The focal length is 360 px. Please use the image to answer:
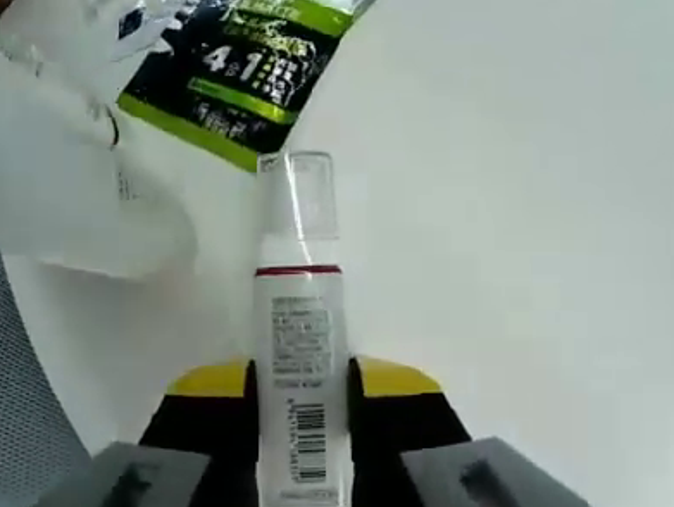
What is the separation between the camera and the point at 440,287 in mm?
132

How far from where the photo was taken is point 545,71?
0.446 ft

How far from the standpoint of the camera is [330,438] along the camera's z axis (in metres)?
0.104

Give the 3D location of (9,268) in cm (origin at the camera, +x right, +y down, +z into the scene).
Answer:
(-21.5, 2.0, 16.9)

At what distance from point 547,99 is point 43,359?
0.976ft

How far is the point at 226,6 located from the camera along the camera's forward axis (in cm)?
16.4

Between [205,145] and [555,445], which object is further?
[205,145]

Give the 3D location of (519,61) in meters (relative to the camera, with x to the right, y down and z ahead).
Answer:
(0.089, -0.086, 0.138)

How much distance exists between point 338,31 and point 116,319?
177mm

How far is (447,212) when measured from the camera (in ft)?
0.443

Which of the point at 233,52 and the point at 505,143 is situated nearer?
the point at 505,143

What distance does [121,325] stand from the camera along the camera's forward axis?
0.491 feet

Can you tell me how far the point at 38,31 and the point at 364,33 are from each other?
32.3cm

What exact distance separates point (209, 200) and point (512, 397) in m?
0.149

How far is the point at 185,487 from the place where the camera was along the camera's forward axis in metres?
0.053

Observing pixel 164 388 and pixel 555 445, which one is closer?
pixel 555 445

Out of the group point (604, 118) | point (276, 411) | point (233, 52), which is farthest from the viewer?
point (233, 52)

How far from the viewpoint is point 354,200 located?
0.141 m

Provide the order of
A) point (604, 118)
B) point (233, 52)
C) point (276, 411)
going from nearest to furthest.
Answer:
point (276, 411), point (604, 118), point (233, 52)

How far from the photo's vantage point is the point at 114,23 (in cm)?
18.5

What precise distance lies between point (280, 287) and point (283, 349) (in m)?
0.019

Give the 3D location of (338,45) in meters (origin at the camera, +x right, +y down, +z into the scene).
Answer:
(0.002, -0.097, 0.150)

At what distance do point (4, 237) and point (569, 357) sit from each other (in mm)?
195
